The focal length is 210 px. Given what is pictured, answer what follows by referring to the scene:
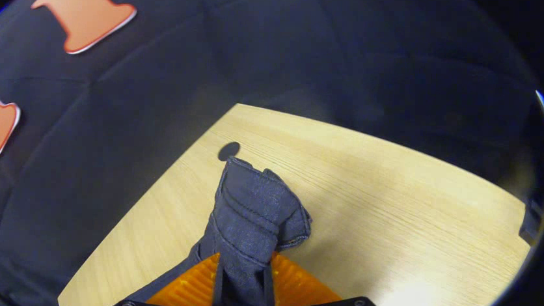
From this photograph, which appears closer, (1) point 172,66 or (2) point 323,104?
(1) point 172,66

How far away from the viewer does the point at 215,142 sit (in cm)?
47.6

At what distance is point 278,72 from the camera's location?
55.5cm

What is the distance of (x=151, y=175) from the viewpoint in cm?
44.7

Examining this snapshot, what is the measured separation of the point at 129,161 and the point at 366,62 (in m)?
0.69

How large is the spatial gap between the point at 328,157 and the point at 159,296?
0.31 meters

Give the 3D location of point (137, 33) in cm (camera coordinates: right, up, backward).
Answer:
(-24.8, 28.0, -28.4)

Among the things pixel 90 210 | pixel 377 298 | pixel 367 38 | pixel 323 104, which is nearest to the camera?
pixel 377 298

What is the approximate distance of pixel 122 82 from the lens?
0.31 m

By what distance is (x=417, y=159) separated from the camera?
0.843ft

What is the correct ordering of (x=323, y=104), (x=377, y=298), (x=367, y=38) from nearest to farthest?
1. (x=377, y=298)
2. (x=367, y=38)
3. (x=323, y=104)

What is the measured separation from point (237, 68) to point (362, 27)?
0.37m

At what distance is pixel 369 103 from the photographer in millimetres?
634

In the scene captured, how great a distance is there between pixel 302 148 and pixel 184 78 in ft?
1.01

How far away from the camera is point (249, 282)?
106mm

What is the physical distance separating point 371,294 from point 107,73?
56.4 cm

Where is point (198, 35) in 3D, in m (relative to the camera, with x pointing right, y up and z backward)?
(-0.151, 0.308, -0.383)

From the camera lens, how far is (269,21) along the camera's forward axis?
1.432 ft

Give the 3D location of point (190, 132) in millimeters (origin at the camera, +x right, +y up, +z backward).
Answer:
(-200, 60, -485)

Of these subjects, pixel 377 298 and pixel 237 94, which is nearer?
pixel 377 298

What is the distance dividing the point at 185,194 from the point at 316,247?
281 mm

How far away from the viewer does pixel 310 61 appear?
543mm

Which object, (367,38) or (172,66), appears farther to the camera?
(367,38)
